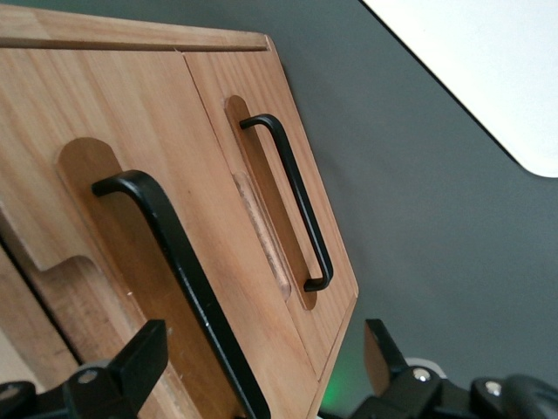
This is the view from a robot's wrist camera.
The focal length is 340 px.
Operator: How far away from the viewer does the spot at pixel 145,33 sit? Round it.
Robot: about 21 cm
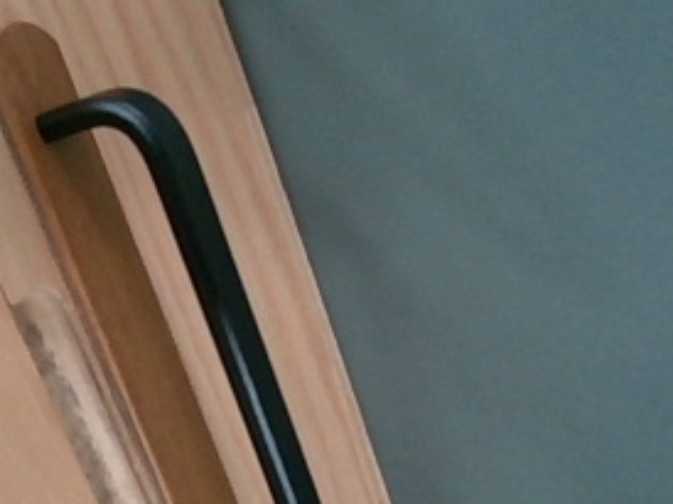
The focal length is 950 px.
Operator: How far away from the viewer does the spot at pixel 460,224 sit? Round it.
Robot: about 34 cm
